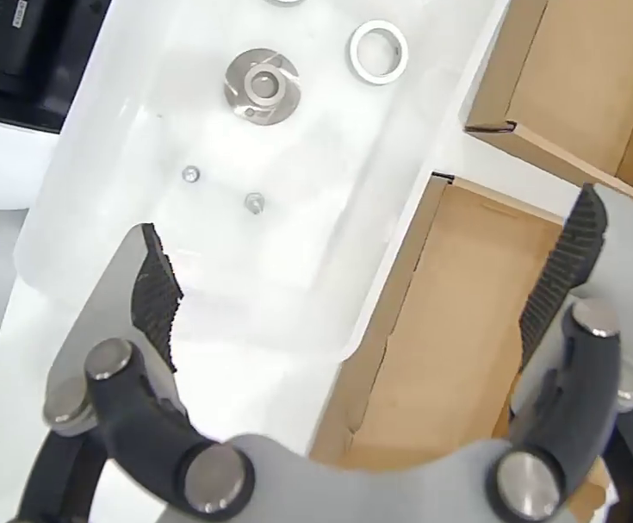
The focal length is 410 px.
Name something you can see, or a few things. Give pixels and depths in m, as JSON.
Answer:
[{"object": "small fastener", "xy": [190, 176], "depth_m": 0.317}]

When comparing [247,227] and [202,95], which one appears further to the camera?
[247,227]

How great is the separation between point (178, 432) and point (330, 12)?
31.5 centimetres

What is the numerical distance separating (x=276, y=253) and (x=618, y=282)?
291mm

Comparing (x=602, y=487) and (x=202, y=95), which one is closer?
(x=202, y=95)

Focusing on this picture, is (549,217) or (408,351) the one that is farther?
(408,351)

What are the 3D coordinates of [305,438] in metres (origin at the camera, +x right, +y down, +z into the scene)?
(-0.013, 0.164, 0.413)

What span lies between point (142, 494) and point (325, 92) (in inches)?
14.49

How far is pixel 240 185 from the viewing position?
32.9 cm

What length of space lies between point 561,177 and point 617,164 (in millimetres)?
83

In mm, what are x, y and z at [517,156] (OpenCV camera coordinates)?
(186, -97, 364)

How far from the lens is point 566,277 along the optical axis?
89 mm

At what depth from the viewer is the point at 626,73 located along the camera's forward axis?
36.7 centimetres

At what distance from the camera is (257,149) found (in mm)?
323

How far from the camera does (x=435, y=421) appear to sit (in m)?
0.440

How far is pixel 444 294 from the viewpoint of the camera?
15.67 inches

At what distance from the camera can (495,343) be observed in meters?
0.430

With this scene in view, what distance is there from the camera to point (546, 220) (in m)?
0.325
